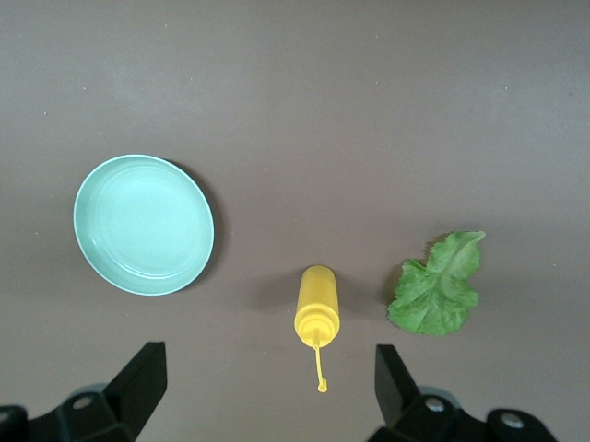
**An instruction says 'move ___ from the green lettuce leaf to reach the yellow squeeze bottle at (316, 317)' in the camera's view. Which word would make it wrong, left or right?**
right

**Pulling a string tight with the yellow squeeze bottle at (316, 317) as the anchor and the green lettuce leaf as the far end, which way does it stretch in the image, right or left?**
right

